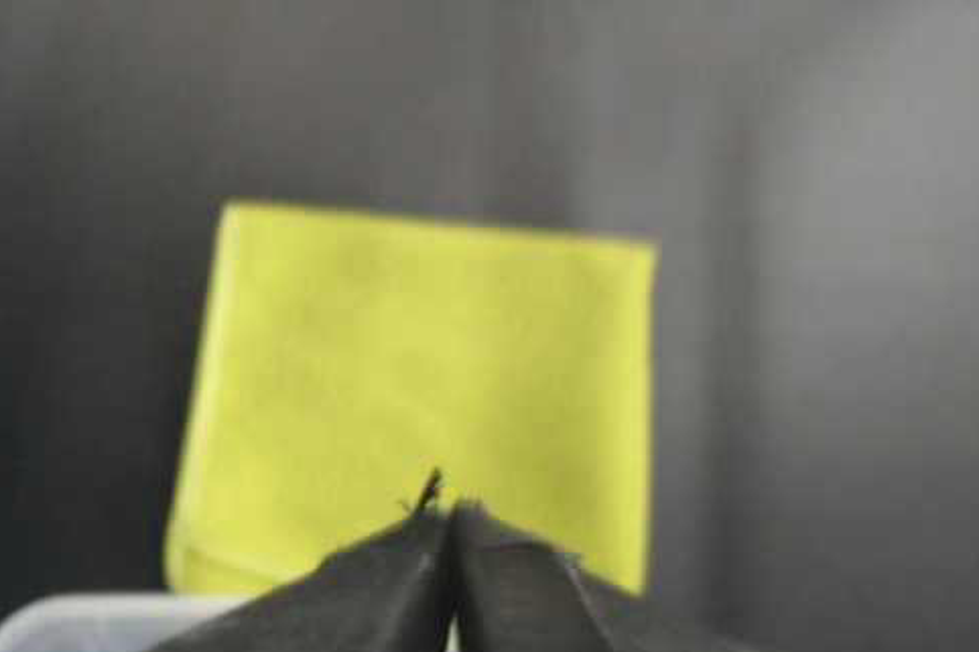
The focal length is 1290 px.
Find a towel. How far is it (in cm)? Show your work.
Pixel: (421, 388)
Endpoints: (192, 398), (651, 406)
Span in the image = sqrt((651 - 192)^2 + (406 - 398)^2) = 459 px
Real span ≈ 15.2 cm
Distance from the camera = focal length * real span / span in the image = 1290 * 15.2 / 459 = 42.7 cm
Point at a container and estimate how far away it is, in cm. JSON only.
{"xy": [35, 650], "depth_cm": 35.4}
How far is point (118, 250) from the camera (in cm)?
44.3
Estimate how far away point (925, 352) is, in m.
0.439
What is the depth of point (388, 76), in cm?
46.8
